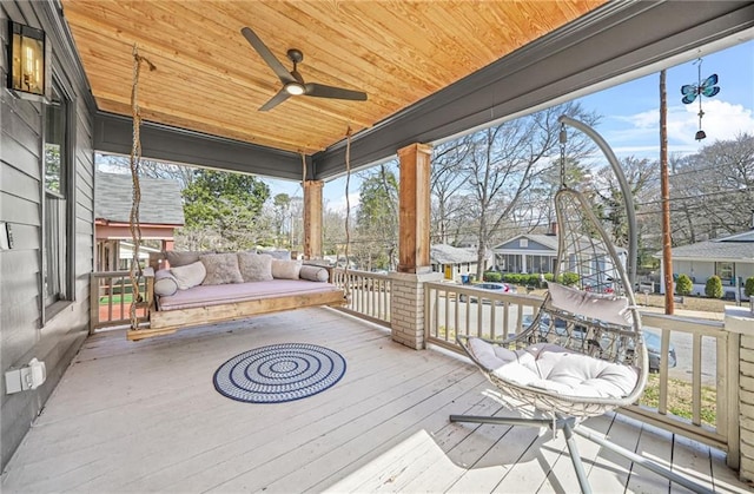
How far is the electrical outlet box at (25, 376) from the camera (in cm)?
162.5
